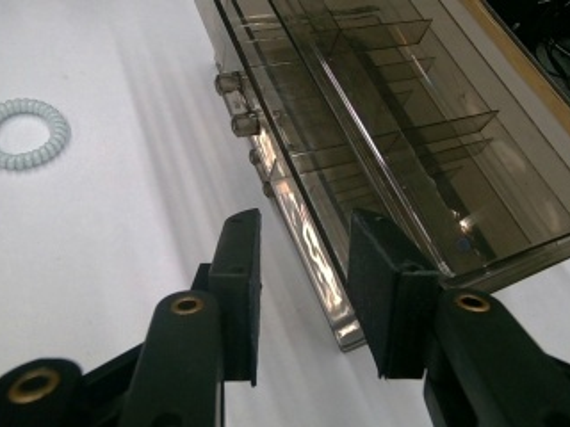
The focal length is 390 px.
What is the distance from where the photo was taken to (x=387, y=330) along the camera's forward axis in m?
0.076

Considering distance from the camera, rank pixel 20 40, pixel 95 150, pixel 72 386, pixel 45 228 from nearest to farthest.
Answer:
pixel 72 386
pixel 45 228
pixel 95 150
pixel 20 40

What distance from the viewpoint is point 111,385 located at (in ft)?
0.202

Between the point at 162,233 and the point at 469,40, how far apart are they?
0.225m

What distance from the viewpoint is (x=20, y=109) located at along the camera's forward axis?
250 millimetres

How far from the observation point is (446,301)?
0.070 meters

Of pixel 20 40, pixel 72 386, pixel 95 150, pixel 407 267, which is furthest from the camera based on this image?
pixel 20 40

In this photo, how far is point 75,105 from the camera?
0.262m

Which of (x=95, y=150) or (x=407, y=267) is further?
(x=95, y=150)

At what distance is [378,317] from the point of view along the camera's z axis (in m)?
0.081

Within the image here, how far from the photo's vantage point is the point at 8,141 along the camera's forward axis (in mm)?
241

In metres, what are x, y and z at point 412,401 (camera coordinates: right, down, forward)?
(0.073, 0.108, 0.224)

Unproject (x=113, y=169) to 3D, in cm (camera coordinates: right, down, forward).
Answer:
(-11.2, -2.8, 24.7)

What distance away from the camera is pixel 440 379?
0.070 m

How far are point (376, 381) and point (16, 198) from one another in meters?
0.239

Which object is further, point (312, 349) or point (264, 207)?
point (264, 207)

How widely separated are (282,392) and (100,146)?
0.192 meters

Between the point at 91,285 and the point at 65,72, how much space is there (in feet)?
0.534

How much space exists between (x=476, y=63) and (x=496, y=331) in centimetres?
22.9

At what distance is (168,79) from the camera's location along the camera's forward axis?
0.950 feet

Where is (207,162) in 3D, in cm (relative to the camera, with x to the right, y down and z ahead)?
(-5.3, -3.5, 26.4)

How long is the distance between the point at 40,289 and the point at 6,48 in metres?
0.186
